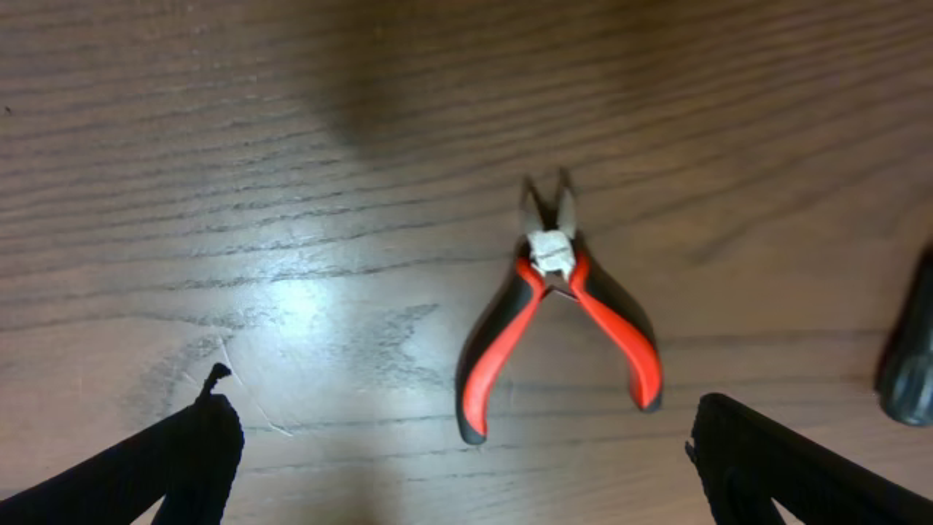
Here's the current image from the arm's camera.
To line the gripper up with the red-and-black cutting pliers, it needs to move 30mm to the right.
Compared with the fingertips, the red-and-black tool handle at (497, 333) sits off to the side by 13mm to the right.
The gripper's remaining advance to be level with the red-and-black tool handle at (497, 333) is 74mm.
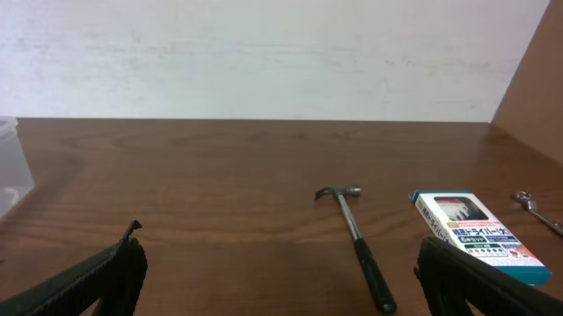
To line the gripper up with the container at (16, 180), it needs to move 327mm to the left.
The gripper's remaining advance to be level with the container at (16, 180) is 232mm.
